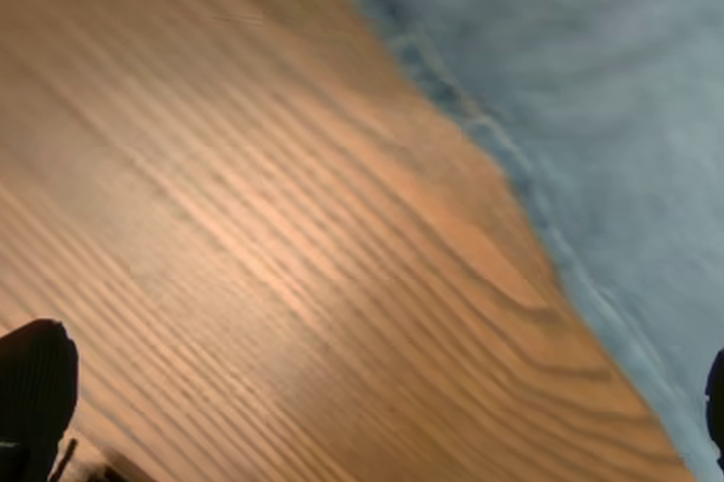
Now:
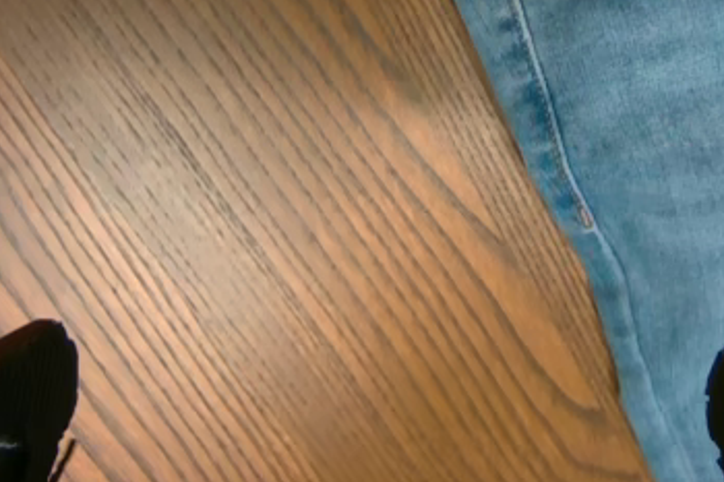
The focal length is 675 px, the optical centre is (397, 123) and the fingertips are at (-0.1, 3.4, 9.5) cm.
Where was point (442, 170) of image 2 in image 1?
[326, 87]
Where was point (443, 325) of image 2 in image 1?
[369, 246]
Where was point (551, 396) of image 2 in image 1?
[496, 301]
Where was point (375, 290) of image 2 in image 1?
[292, 221]
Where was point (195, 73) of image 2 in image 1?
[65, 34]
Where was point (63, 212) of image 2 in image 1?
out of view
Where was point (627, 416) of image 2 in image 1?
[576, 310]
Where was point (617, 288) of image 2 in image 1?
[528, 178]
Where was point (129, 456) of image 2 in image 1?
[105, 417]
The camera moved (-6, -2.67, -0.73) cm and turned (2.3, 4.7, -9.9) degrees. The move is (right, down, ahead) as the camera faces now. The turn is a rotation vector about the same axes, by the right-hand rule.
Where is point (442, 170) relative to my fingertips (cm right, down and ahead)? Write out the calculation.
Same point in image 1: (326, 87)
Lens distortion: small
With the camera's turn undone = (326, 87) rotated by (-2.3, -4.7, 9.9) degrees = (275, 97)
Parallax in x = 275 - 442 = -167 px
Pixels from centre = 275 - 397 = -122 px
Depth = (focal length * move right - pixels from centre * move ahead) / parallax = (675 * (-6) - (-122) * (-0.73)) / (-167) = (-4050 - 89.06) / (-167) = -4139.06 / (-167) = 24.8 cm
Right of the camera = (x - centre x) * depth / focal length = (442 - 397) * 24.8 / 675 = 1.7 cm
Down from the camera = (y - centre y) * depth / focal length = (170 - 123) * 24.8 / 675 = 1.7 cm
Offset = (right, down, depth) - fingertips = (1.7, 1.7, 24.8) - (-0.1, 3.4, 9.5) = (1.8, -1.7, 15.3) cm
If I closed now, would that point be between the fingertips? no
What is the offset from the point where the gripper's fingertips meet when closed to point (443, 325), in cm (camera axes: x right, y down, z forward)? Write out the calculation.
Same point in image 1: (369, 246)
Lens distortion: small
With the camera's turn undone = (369, 246) rotated by (-2.3, -4.7, 9.9) degrees = (290, 264)
Parallax in x = 290 - 443 = -153 px
Pixels from centre = 290 - 397 = -107 px
Depth = (focal length * move right - pixels from centre * move ahead) / parallax = (675 * (-6) - (-107) * (-0.73)) / (-153) = (-4050 - 78.11) / (-153) = -4128.11 / (-153) = 27.0 cm
Right of the camera = (x - centre x) * depth / focal length = (443 - 397) * 27.0 / 675 = 1.8 cm
Down from the camera = (y - centre y) * depth / focal length = (325 - 123) * 27.0 / 675 = 8.1 cm
Offset = (right, down, depth) - fingertips = (1.8, 8.1, 27.0) - (-0.1, 3.4, 9.5) = (1.9, 4.7, 17.5) cm
If I closed now, would that point be between the fingertips? no
